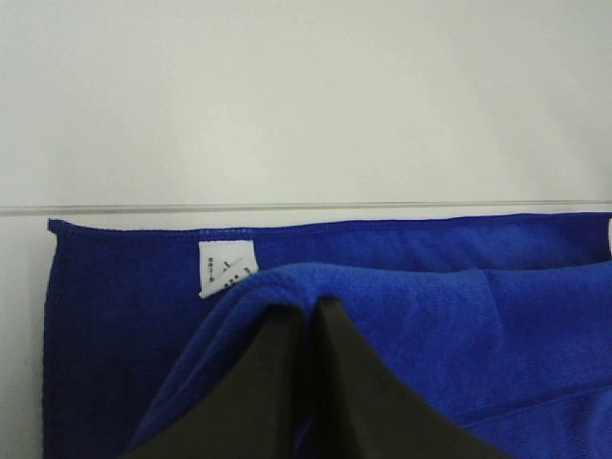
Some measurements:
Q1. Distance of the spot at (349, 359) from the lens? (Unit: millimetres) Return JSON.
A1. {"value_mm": 87}

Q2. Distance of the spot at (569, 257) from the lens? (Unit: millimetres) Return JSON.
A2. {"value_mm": 318}

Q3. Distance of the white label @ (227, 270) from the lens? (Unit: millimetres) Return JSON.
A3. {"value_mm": 217}

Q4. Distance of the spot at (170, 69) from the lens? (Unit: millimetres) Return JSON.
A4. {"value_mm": 266}

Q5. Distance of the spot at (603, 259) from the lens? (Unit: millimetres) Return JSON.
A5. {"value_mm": 329}

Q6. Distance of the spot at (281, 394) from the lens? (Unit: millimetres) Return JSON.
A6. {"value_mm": 76}

